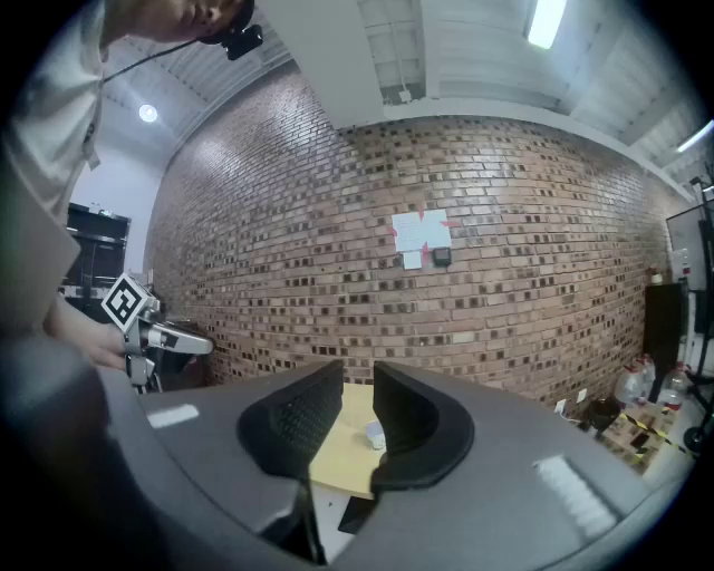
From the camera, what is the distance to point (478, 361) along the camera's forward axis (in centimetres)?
72.1

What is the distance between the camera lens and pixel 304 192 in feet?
3.568

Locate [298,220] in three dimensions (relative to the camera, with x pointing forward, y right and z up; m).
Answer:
(1.077, -0.394, 0.393)

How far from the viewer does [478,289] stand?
756 millimetres

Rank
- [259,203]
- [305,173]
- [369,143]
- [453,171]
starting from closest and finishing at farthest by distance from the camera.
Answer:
1. [453,171]
2. [369,143]
3. [305,173]
4. [259,203]

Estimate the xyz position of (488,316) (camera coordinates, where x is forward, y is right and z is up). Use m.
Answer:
(0.730, 0.677, -0.196)

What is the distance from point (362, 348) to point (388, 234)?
25.54 inches

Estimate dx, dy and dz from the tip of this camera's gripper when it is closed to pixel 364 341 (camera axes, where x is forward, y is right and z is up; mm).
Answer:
(789, 49, -299)

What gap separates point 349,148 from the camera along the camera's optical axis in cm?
102.0

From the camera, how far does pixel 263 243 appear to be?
1.151 m

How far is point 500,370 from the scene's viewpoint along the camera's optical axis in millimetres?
677

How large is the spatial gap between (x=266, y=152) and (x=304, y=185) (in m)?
0.749

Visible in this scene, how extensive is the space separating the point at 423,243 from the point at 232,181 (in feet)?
6.282

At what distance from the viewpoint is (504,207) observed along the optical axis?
28.80 inches

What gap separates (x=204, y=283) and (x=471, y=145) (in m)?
2.518

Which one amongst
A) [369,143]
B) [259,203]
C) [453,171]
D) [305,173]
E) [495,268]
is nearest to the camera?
[495,268]

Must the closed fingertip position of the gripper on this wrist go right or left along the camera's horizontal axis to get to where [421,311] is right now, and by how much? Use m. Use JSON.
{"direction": "right", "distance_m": 0.339}

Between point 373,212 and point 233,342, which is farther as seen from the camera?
point 233,342

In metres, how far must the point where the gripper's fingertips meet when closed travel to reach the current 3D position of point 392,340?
0.825

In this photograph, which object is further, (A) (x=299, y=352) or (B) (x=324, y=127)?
(B) (x=324, y=127)

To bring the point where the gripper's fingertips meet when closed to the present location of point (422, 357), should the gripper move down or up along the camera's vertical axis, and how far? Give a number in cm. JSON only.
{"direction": "down", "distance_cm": 36.4}

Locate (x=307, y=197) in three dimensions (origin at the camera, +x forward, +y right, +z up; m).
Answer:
(1.075, -0.339, 0.553)

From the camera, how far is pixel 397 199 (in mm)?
905

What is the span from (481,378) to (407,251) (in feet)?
2.644

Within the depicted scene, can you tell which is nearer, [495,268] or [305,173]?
[495,268]

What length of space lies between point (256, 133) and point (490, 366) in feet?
9.514

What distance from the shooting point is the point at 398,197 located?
0.904 meters
